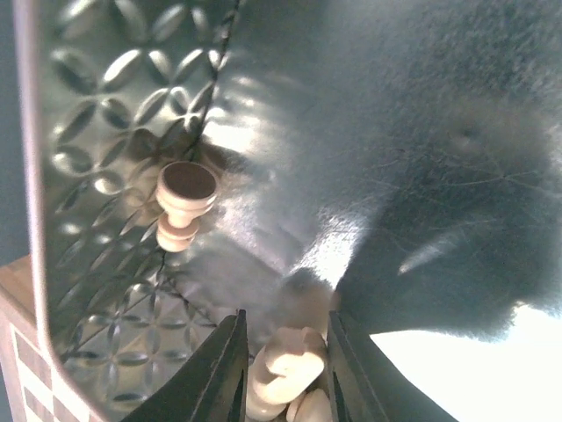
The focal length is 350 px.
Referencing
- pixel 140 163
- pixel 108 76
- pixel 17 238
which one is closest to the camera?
pixel 108 76

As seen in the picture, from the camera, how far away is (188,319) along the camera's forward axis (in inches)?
4.87

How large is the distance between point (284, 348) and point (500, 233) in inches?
2.30

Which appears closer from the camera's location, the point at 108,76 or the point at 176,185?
the point at 108,76

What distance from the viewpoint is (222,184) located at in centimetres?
9.9

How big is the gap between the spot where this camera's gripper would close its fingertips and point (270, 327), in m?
0.019

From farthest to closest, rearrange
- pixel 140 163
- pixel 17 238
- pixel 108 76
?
pixel 17 238 > pixel 140 163 > pixel 108 76

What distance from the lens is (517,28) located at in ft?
0.184

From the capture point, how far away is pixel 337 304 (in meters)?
0.096

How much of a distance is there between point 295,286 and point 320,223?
0.075ft

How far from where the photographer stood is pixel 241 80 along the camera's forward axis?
8.3 cm

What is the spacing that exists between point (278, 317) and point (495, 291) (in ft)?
0.200

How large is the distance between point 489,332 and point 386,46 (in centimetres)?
6.7

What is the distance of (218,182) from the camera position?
3.69 inches

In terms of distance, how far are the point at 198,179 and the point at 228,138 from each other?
0.53 inches

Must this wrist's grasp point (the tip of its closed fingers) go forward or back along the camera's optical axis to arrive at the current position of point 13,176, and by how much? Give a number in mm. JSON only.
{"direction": "forward", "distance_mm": 70}

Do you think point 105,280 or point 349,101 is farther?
point 105,280

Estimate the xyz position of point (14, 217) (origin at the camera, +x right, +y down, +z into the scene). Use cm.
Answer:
(-14.2, 0.3, 18.4)

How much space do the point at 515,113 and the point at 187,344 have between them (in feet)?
0.364

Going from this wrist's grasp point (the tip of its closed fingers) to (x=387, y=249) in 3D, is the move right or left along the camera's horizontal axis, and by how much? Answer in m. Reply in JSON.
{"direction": "right", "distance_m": 0.024}

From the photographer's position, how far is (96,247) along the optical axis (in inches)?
3.35

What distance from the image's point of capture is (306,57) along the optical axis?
0.244ft

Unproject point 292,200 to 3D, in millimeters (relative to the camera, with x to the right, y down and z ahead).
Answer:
(4, -3, 90)

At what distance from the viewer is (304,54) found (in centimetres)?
7.4

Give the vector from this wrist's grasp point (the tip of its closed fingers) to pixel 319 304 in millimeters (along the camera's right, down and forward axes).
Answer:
(9, -7, 4)

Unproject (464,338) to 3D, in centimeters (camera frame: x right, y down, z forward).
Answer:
(4.5, 3.0, 8.2)

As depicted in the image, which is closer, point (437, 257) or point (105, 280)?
point (437, 257)
